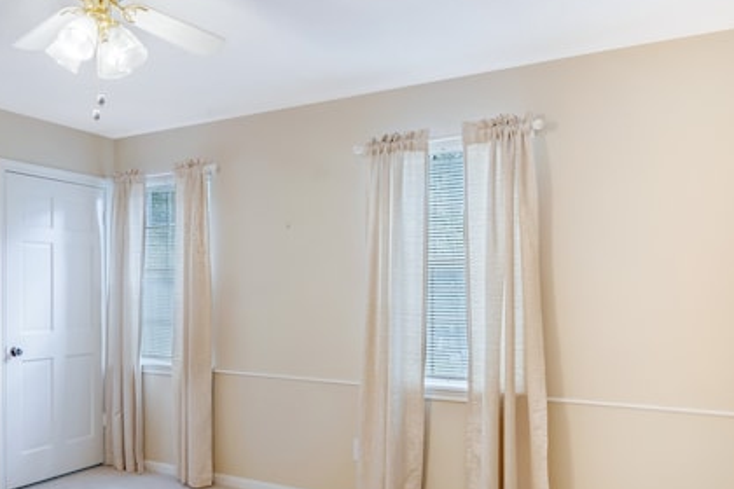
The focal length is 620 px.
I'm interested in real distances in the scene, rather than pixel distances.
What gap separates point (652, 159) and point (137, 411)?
354 cm

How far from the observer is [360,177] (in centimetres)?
369

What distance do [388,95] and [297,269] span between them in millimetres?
1166

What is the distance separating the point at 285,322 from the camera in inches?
152

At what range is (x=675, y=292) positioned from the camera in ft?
9.86

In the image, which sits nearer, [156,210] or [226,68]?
[226,68]

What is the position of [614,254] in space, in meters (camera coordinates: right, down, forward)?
(1.17, 0.05, 3.12)

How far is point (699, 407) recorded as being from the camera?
9.60ft

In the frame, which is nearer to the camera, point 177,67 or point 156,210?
point 177,67

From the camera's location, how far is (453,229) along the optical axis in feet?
11.4

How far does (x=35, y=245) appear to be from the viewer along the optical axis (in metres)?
3.96

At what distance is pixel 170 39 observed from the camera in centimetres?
237

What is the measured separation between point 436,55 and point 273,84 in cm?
93

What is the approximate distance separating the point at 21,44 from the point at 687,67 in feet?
9.40

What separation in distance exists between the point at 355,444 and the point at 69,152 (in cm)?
284

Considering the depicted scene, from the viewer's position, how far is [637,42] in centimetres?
313

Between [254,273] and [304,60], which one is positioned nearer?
[304,60]

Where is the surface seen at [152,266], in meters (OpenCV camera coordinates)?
(-1.56, 0.16, 4.36)

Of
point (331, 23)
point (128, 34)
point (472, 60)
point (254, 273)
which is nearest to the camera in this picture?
point (128, 34)

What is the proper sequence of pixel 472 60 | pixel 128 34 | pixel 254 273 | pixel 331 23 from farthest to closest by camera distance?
pixel 254 273, pixel 472 60, pixel 331 23, pixel 128 34

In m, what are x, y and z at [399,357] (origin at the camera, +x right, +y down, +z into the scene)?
(0.17, 0.63, 3.43)

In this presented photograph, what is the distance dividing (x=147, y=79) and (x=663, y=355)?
117 inches

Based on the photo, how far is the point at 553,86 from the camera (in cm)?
330
